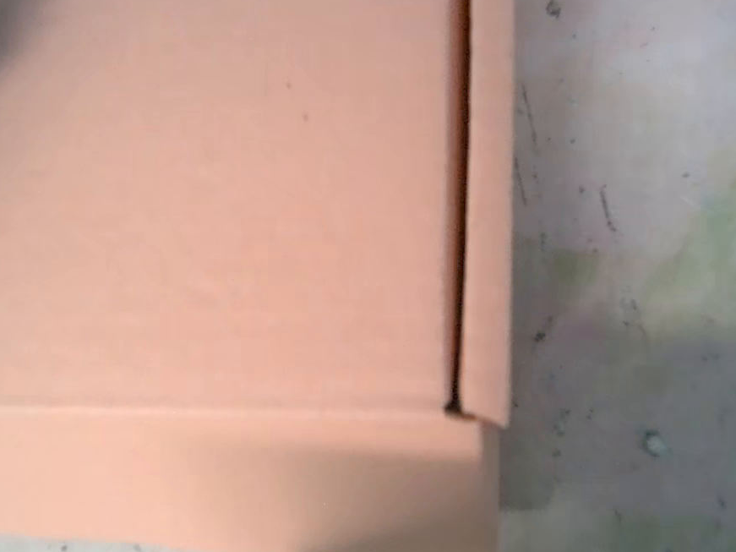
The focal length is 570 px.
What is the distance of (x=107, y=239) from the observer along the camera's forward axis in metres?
0.091

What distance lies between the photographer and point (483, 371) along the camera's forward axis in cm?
7.4

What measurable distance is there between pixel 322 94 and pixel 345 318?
0.032 meters

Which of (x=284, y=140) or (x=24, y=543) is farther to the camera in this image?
(x=24, y=543)

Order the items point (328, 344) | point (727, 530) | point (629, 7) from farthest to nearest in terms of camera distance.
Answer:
point (629, 7) → point (727, 530) → point (328, 344)

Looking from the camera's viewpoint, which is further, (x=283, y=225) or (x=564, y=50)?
(x=564, y=50)

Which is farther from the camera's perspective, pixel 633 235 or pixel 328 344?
pixel 633 235

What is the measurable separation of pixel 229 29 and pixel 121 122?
0.022 meters

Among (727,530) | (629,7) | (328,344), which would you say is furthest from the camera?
(629,7)

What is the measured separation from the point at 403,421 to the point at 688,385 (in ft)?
0.214

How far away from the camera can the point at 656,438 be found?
4.11 inches

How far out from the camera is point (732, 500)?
0.323 ft

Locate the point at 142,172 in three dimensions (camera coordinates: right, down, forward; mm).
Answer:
(-34, -14, 92)

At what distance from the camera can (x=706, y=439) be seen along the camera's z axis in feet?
0.334

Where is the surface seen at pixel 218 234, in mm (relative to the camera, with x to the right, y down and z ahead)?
(-21, -5, 86)

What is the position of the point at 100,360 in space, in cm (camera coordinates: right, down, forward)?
(-3.8, 1.2, 8.6)

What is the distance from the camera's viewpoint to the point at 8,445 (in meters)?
0.098

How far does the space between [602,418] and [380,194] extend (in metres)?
0.064

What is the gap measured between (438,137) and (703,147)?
2.59 inches

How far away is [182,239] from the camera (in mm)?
88

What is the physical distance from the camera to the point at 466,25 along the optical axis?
8.5cm

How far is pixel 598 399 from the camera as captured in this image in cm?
10.9
